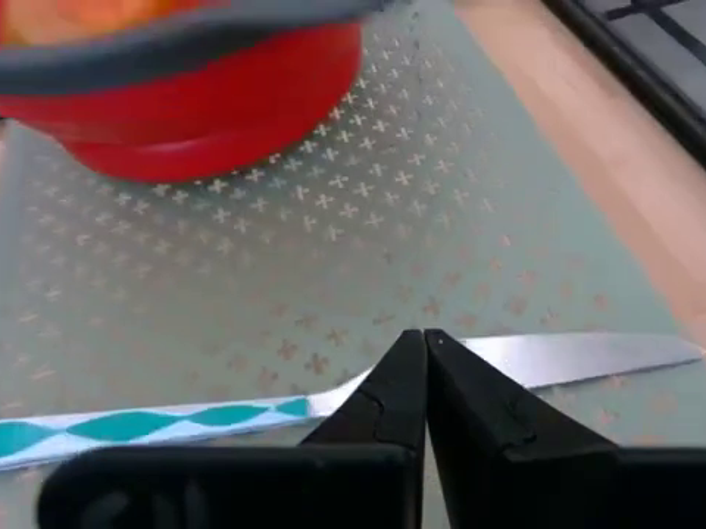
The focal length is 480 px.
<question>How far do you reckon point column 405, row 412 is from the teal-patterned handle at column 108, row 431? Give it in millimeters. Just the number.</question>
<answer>107</answer>
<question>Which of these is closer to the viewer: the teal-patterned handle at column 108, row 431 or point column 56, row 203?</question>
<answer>teal-patterned handle at column 108, row 431</answer>
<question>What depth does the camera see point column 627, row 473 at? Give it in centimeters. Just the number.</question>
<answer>3.3</answer>
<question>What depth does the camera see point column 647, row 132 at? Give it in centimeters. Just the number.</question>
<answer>37.3</answer>
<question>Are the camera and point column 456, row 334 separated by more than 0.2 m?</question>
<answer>no</answer>
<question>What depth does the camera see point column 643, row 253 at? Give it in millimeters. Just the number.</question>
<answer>313</answer>
